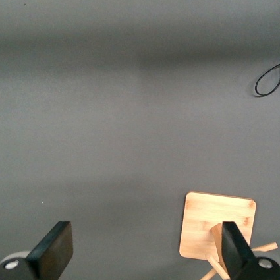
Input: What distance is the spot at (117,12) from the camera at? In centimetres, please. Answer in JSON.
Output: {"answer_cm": 58.4}
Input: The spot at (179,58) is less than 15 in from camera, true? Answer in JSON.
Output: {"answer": false}
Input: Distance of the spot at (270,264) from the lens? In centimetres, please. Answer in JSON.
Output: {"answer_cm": 9.8}
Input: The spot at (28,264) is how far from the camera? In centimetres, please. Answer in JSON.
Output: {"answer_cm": 11.4}
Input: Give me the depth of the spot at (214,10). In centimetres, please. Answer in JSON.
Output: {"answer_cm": 55.2}
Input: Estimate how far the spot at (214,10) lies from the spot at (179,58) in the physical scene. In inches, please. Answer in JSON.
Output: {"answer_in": 5.1}
